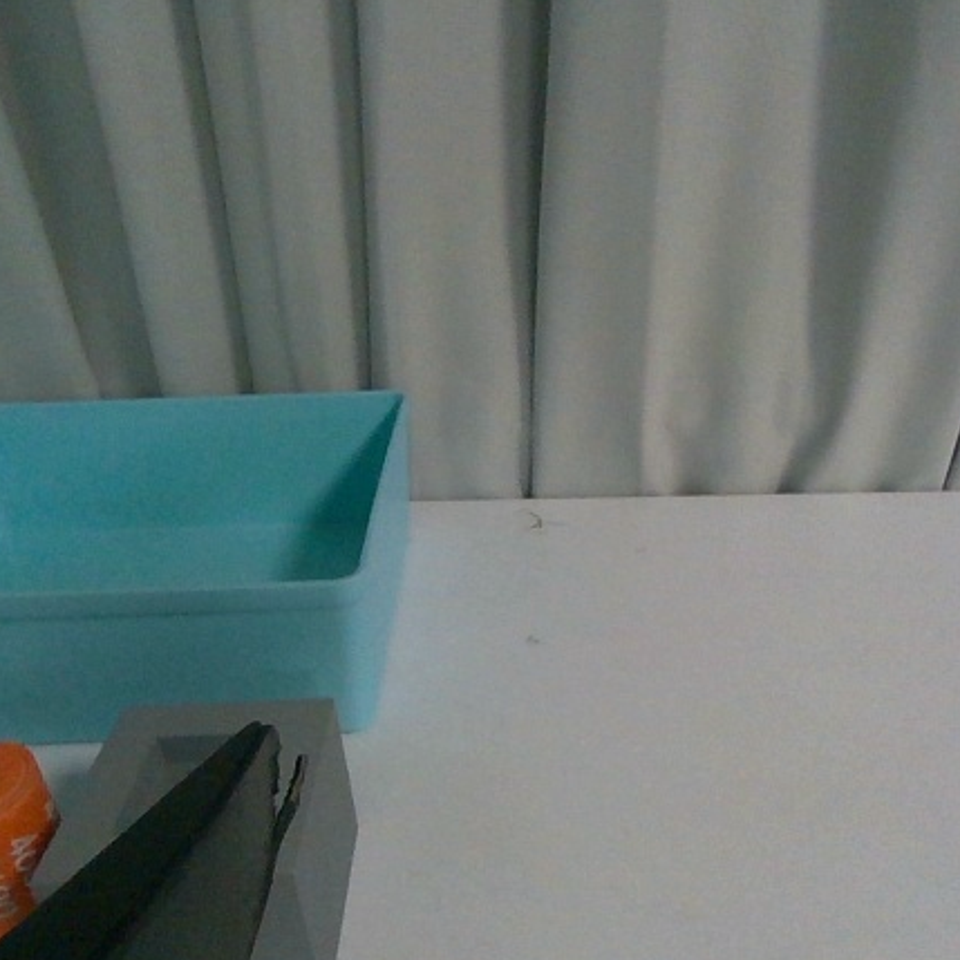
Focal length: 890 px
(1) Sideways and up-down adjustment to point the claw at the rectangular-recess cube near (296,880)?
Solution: Left by 89 millimetres, then down by 188 millimetres
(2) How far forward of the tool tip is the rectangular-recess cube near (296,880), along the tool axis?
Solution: Approx. 128 millimetres
